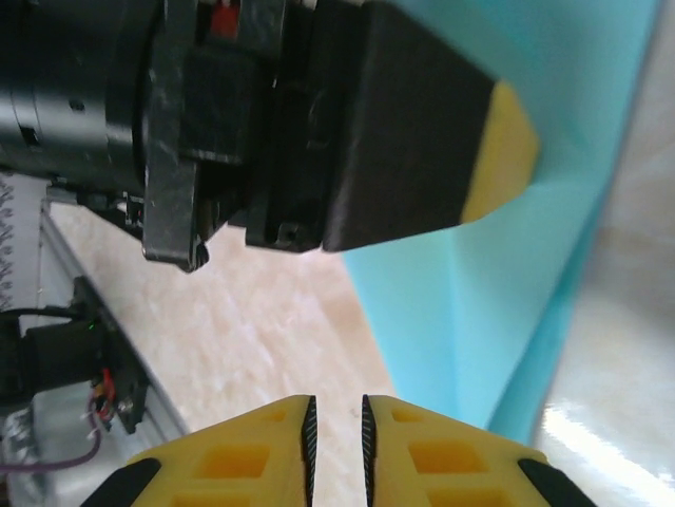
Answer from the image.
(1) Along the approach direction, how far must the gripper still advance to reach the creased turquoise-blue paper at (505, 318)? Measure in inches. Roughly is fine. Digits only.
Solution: 2
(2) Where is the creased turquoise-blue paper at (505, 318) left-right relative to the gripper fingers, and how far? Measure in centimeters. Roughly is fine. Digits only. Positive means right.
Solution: 6
